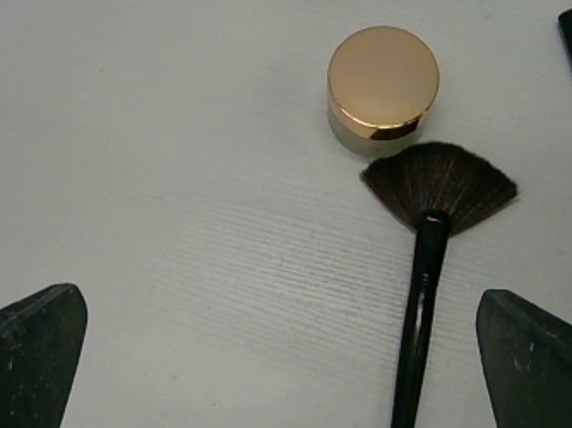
Prompt: Determine how far the end effector tips are from the tan compact near column 382, row 86. Report lengths in m.
Response: Close to 0.200 metres.

Prompt: Determine how far the end effector tips are from the black fan brush near column 423, row 266. Report lengths in m.
Response: Close to 0.202 metres.

